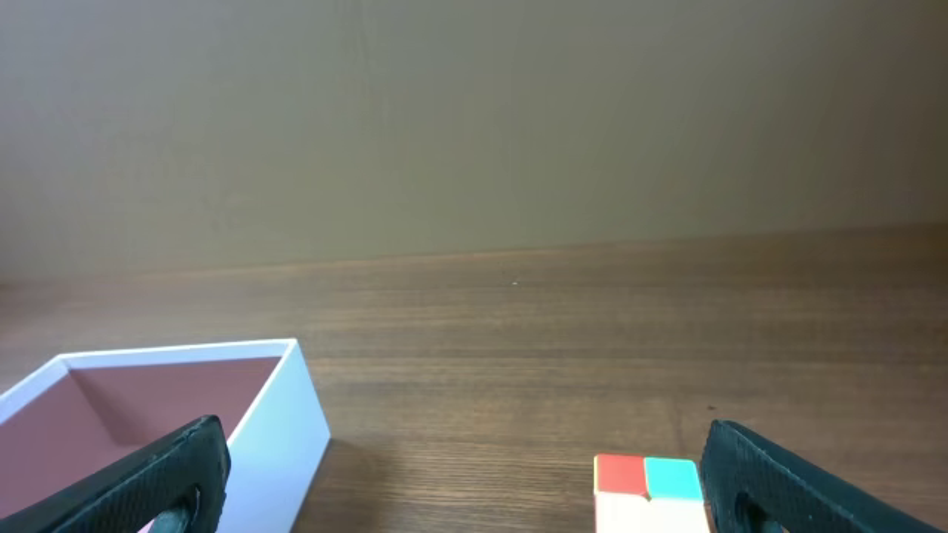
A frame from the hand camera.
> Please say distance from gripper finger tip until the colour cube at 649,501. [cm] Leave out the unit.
17.6
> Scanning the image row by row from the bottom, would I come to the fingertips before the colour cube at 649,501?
no
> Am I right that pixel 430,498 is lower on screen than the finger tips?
yes
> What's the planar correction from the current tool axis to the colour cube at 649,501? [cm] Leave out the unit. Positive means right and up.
8.5, -12.6
